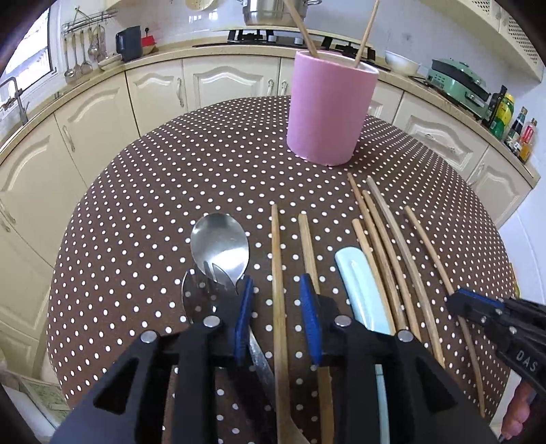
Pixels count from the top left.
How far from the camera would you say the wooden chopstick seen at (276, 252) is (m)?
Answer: ~0.142 metres.
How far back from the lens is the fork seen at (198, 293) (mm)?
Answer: ~122 millimetres.
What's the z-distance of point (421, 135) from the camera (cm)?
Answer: ~54.8 centimetres.
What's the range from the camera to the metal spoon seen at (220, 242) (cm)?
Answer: ~13.8 centimetres.
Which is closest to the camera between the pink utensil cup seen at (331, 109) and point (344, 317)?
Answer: Point (344, 317).
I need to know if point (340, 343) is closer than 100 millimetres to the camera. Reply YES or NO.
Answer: YES.
